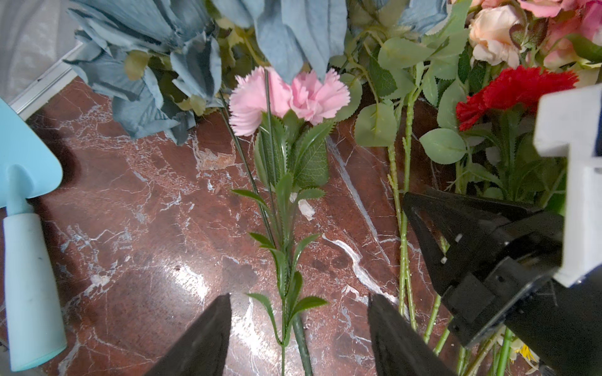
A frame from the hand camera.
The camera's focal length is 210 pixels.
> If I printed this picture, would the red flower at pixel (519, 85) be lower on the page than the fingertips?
No.
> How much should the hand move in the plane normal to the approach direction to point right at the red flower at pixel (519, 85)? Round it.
To line the gripper up with the red flower at pixel (519, 85) in its own frame, it should move 17 centimetres right and 8 centimetres up.
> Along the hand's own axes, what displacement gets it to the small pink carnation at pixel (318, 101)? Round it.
Right 1 centimetre, up 7 centimetres and forward 7 centimetres.
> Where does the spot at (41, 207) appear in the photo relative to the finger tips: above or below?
In the photo, the spot at (41, 207) is above the finger tips.
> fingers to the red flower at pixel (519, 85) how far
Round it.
22 centimetres.
